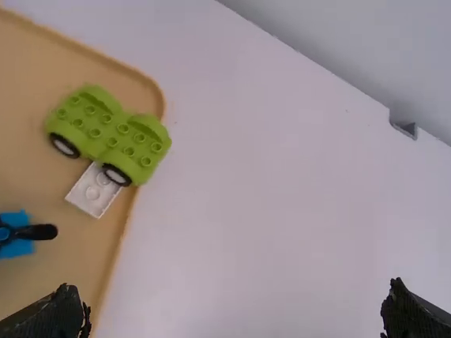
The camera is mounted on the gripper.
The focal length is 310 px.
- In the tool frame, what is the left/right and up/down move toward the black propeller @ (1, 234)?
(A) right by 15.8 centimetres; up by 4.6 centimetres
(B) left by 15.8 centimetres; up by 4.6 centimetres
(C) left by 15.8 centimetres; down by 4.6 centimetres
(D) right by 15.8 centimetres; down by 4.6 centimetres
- (C) left by 15.8 centimetres; down by 4.6 centimetres
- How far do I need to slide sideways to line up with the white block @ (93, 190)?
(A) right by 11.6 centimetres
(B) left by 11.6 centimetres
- (B) left by 11.6 centimetres
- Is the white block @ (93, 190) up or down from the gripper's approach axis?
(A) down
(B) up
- (A) down
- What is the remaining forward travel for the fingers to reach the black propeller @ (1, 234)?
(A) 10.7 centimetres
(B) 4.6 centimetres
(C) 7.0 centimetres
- (A) 10.7 centimetres
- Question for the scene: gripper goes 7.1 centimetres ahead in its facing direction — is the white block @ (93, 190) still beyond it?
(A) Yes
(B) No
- (A) Yes
